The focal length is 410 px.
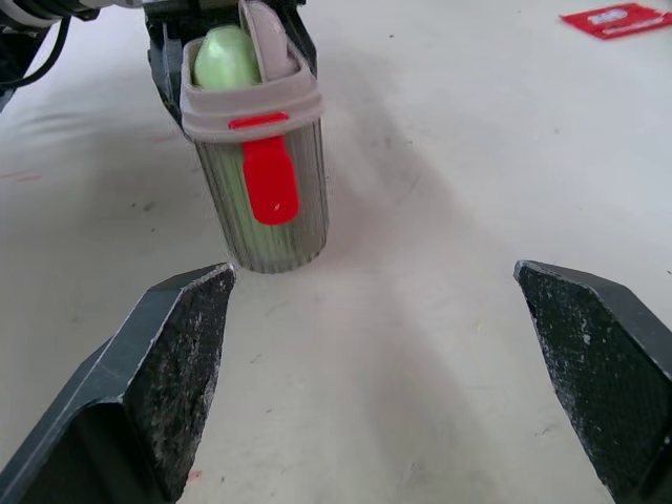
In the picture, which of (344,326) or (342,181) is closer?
(344,326)

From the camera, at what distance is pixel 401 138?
0.886ft

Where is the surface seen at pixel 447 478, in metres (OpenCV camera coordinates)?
(0.033, 0.070, 0.125)

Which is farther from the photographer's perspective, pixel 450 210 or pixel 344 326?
pixel 450 210

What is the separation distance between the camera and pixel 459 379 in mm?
147

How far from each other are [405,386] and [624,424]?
0.088 metres

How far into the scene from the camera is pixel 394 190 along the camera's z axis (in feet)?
0.755

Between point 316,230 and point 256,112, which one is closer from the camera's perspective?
point 256,112

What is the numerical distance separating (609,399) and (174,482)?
74 mm

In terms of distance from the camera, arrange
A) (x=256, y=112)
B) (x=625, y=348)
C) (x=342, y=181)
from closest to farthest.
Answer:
(x=625, y=348), (x=256, y=112), (x=342, y=181)

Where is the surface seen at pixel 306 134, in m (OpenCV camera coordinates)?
(-0.013, -0.045, 0.158)

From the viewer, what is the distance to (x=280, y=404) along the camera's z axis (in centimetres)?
14.7

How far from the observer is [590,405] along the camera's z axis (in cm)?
7.4

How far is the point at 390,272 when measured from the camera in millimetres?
188

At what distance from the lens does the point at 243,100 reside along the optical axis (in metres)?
0.136

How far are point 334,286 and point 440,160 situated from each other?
11.5 cm

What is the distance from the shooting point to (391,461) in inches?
5.13

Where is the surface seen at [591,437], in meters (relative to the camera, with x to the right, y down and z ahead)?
(0.046, 0.034, 0.074)

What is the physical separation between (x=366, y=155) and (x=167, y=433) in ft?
0.709

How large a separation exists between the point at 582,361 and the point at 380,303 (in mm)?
103

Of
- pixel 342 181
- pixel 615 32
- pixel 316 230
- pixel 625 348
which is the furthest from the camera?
pixel 615 32

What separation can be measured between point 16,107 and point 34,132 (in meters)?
0.058

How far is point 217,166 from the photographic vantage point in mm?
156
